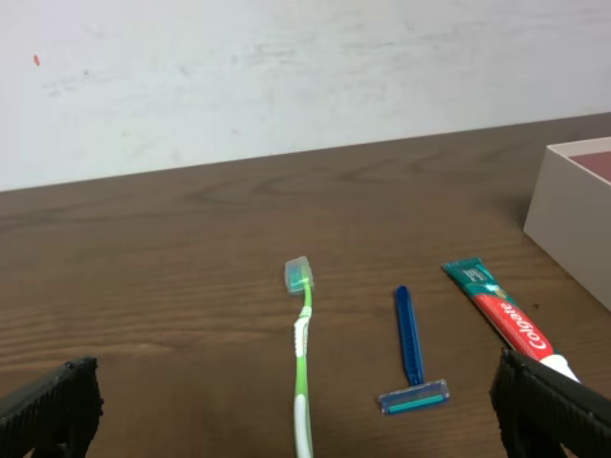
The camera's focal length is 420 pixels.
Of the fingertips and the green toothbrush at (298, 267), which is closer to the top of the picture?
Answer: the green toothbrush at (298, 267)
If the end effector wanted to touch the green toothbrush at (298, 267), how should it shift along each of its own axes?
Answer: 0.4 inches to the right, 4.9 inches down and 9.9 inches forward
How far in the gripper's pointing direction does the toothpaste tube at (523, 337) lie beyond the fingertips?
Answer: about 5.8 inches
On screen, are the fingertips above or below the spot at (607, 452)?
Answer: above
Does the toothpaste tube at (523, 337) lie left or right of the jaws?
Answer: right
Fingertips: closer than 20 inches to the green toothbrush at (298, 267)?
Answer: yes
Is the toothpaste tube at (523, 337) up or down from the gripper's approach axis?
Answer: down
